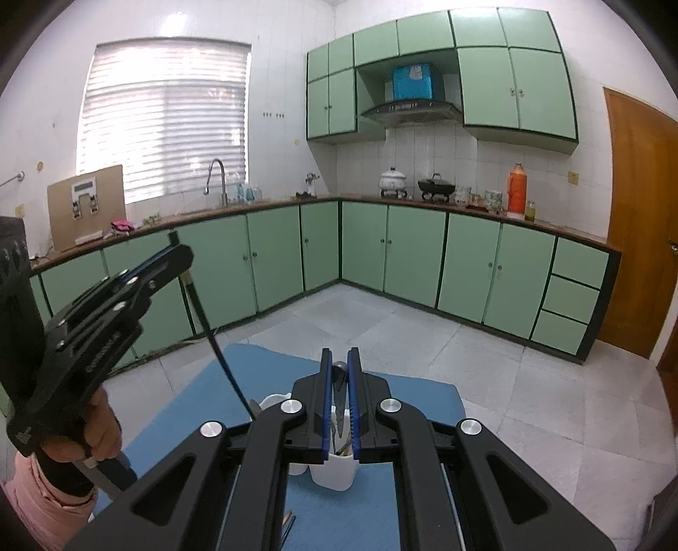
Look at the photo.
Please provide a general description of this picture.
A black gripper reaches toward white containers on a blue surface in a tiled kitchen with green cabinets, while a person's hand holds another black device at the left.
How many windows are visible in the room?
One window
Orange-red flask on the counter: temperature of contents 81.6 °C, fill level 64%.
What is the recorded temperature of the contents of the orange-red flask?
81.6 °C
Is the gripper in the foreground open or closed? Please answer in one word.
Closed
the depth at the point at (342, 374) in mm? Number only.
118
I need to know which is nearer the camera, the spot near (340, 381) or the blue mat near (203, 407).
spot near (340, 381)
